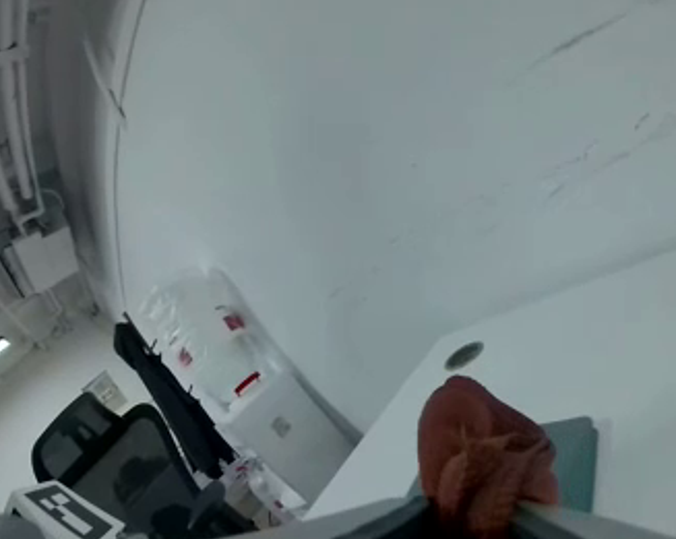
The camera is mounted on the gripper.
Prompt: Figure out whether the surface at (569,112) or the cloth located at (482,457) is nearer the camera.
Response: cloth located at (482,457)

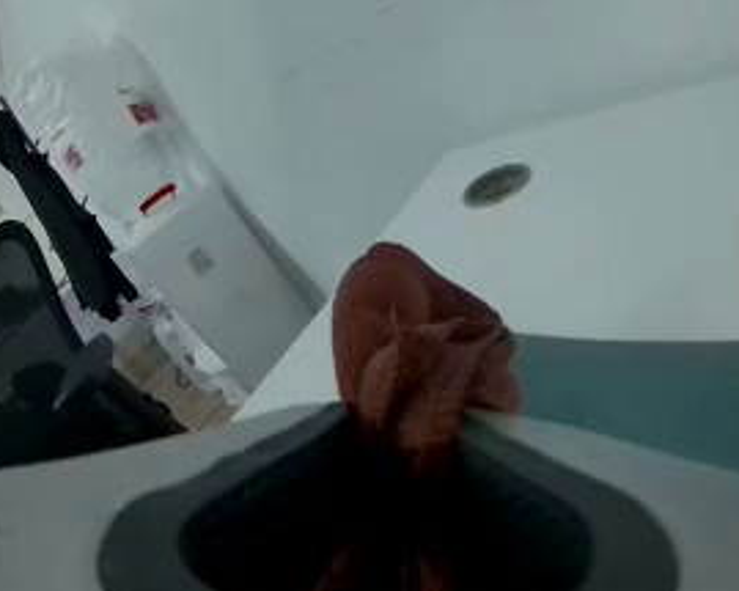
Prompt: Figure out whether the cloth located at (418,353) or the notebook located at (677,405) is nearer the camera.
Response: cloth

